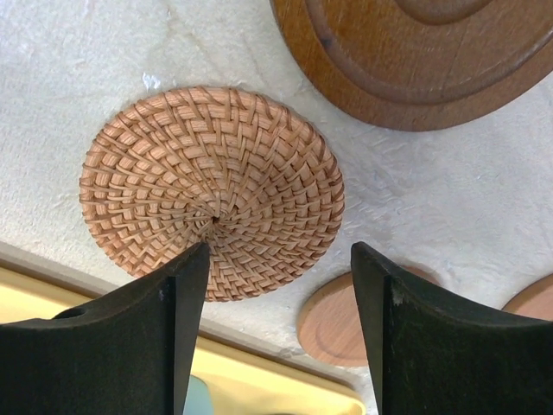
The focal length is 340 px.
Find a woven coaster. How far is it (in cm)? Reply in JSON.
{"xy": [218, 166], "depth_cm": 12.9}
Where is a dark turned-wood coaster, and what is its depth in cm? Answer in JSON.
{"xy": [409, 65], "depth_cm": 11.1}
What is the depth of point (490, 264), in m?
0.189
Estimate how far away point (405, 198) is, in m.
0.154
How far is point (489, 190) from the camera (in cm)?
15.6
